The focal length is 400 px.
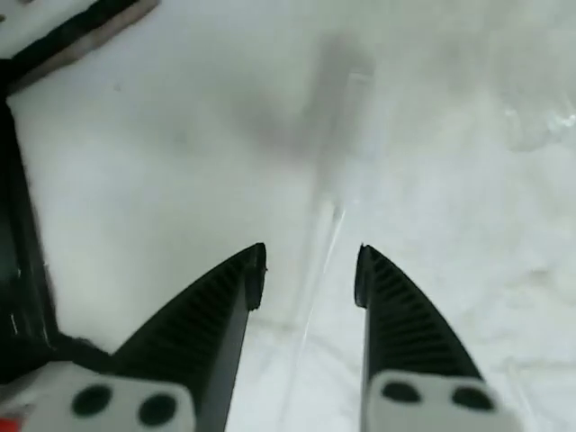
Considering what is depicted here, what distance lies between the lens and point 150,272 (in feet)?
0.544

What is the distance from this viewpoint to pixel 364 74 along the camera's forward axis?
0.143 meters

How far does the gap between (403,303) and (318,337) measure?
0.080m

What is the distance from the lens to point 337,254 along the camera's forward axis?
164 millimetres

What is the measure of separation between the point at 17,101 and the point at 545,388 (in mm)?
255

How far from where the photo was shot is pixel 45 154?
5.93 inches

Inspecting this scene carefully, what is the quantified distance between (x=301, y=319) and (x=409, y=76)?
0.105 meters

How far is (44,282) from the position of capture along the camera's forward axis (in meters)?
0.169

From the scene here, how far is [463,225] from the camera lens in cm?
16.4

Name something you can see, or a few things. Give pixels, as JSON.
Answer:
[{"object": "thin clear tube", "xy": [329, 234]}]

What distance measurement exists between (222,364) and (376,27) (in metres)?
0.116

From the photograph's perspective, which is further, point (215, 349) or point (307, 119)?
point (307, 119)

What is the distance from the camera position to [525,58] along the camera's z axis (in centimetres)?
14.5

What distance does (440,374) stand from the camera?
0.276 ft

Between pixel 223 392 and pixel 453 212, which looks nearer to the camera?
pixel 223 392

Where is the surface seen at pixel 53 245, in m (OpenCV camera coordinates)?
(-0.097, 0.012, 0.162)

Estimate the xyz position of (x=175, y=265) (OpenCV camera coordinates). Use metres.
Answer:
(-0.049, 0.020, 0.164)
